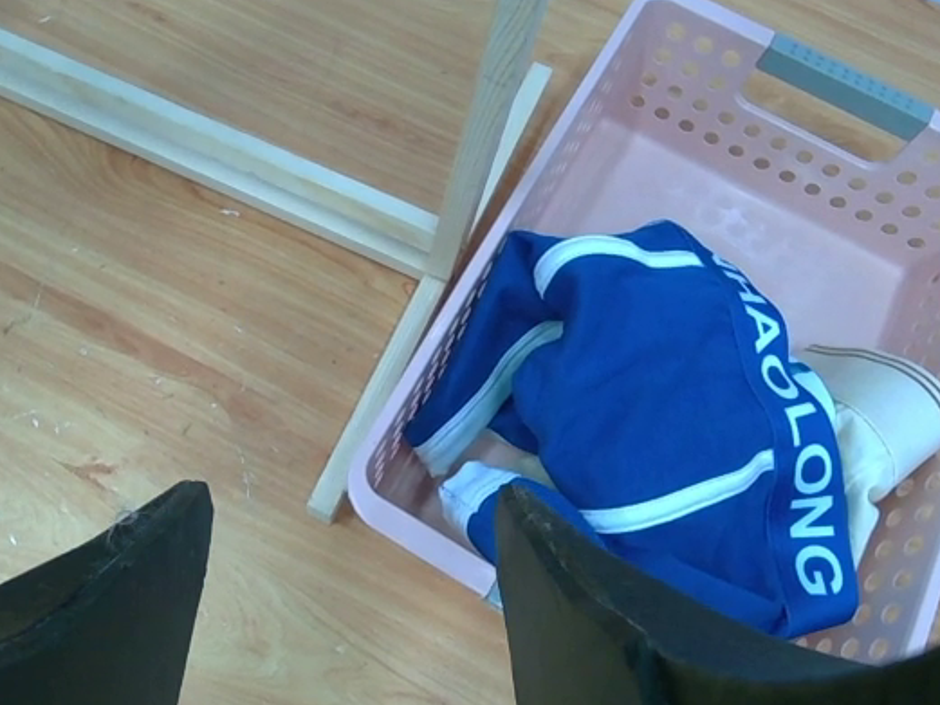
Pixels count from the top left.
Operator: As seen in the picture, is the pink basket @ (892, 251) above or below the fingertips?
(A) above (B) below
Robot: A
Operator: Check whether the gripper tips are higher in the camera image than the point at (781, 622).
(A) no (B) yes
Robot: B
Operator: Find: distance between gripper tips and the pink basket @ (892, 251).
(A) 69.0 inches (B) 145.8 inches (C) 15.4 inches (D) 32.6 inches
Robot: C
